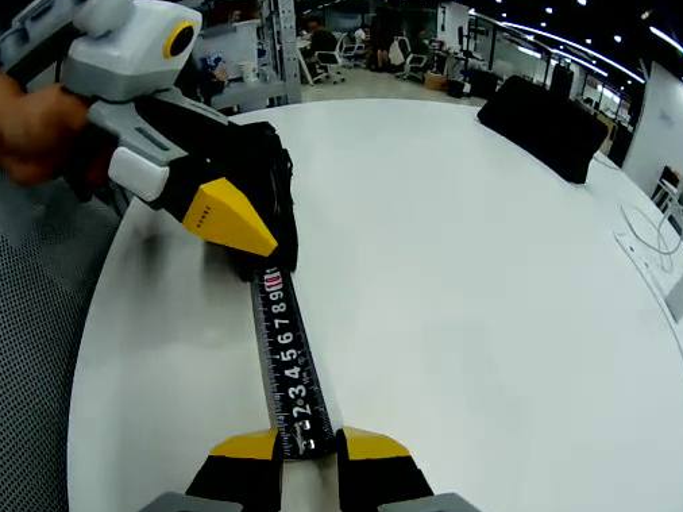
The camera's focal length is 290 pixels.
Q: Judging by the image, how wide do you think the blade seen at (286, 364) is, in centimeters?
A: 2.4 cm
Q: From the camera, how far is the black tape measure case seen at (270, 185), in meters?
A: 0.150 m
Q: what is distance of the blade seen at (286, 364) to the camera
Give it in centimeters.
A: 13.4 cm
